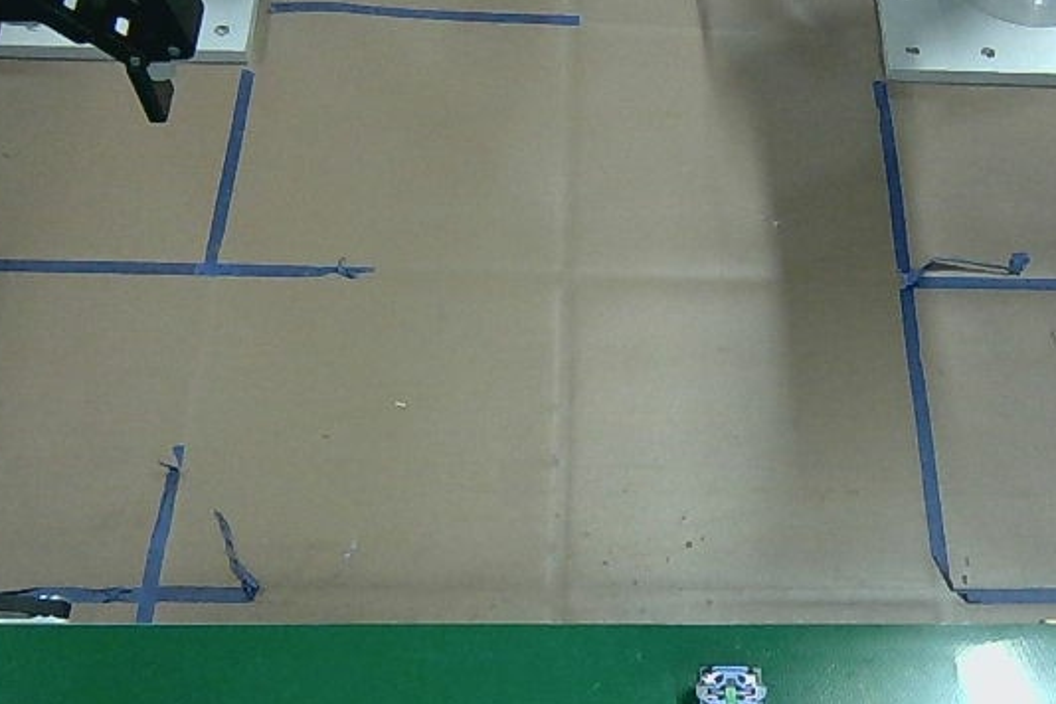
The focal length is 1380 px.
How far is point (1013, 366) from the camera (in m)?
0.954
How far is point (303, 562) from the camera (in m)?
0.860
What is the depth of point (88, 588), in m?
0.844
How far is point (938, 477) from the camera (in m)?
0.908
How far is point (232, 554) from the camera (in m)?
0.860
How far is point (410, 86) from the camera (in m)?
1.049
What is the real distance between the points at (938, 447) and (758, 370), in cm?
13.2
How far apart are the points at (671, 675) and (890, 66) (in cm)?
55.0
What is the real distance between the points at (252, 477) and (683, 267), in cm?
32.9
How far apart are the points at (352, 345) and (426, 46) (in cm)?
27.5
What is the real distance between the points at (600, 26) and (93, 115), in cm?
39.0
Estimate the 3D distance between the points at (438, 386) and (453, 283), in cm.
8.3
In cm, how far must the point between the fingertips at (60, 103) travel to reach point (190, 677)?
31.1
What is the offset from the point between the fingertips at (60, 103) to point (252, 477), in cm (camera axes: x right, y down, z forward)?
0.5, 18.5, 26.6
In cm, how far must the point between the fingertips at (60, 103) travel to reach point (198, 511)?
32.5
